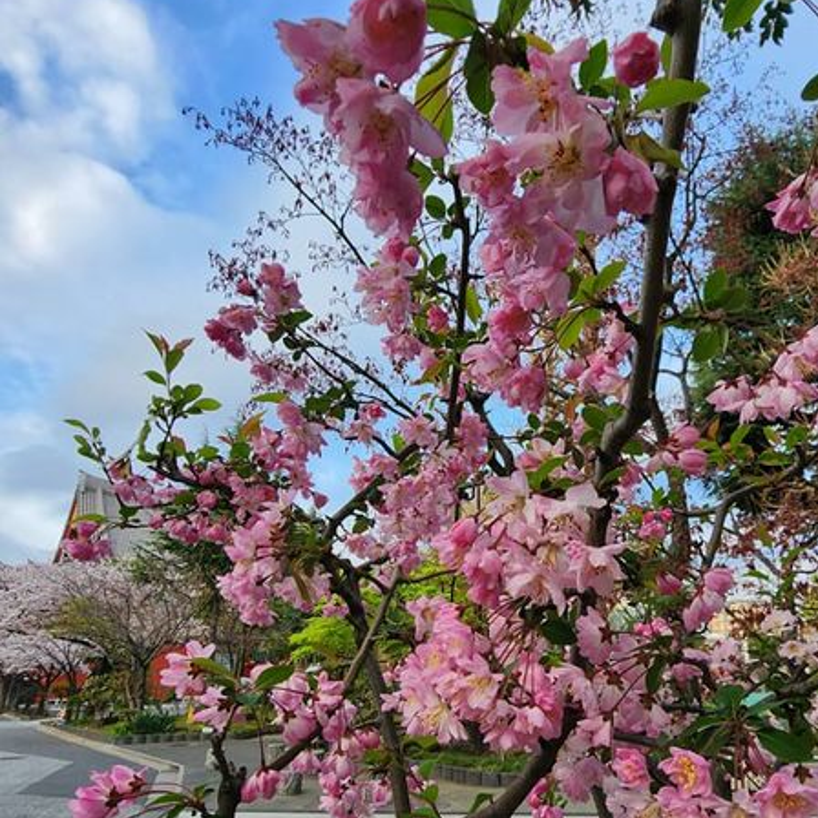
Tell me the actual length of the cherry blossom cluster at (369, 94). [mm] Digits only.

81

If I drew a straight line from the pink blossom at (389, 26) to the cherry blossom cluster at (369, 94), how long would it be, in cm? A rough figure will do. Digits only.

2

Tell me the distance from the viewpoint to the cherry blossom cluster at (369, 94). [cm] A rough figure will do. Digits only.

30

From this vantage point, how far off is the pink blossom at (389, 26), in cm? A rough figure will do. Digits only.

30

